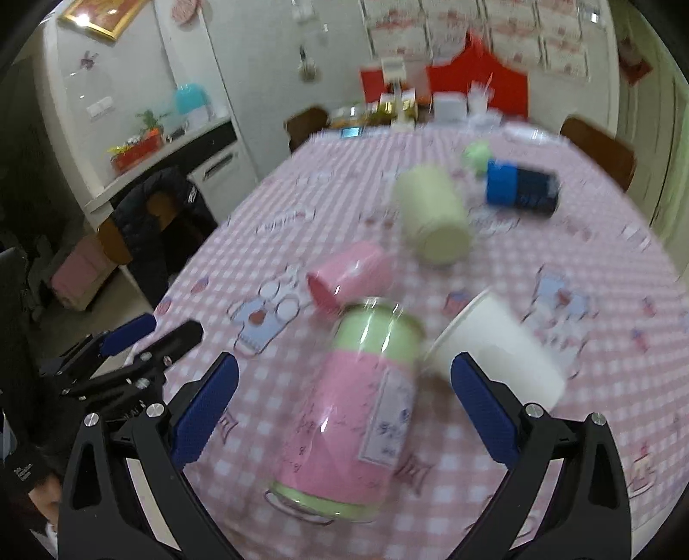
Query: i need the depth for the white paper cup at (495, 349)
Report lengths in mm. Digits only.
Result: 137
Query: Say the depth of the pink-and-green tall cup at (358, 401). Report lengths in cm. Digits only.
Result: 13.1
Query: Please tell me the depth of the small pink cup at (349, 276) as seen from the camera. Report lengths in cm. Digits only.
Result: 21.6
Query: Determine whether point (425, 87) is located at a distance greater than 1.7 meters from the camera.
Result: Nope.
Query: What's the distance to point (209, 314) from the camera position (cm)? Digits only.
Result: 29.7
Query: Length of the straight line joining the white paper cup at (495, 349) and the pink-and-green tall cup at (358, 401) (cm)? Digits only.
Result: 8.7
